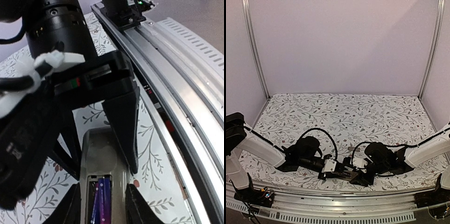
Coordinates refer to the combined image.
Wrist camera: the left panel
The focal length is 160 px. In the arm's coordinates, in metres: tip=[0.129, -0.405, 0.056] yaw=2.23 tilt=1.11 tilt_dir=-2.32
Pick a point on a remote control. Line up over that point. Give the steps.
Remote control: pixel (100, 158)
Going straight down, the gripper lands at: (115, 194)
Offset right in the image ≈ -0.013 m
Offset up in the image ≈ 0.034 m
Image right, in the arm's axes = (cos(yaw), sin(yaw)) = (cos(2.23), sin(2.23)) = (-0.612, 0.790)
Image up, in the arm's axes = (-sin(yaw), cos(yaw)) = (-0.790, -0.612)
Move = offset right × image right + offset up × image up = -0.013 × (-0.612, 0.790) + 0.034 × (-0.790, -0.612) = (-0.019, -0.031) m
Goal = tip + move = (0.129, -0.405) + (-0.019, -0.031) = (0.110, -0.436) m
Distance to move = √((-0.019)² + (-0.031)²) = 0.036 m
Lined up before moving (within 0.02 m)? 0.036 ≥ 0.02, so no
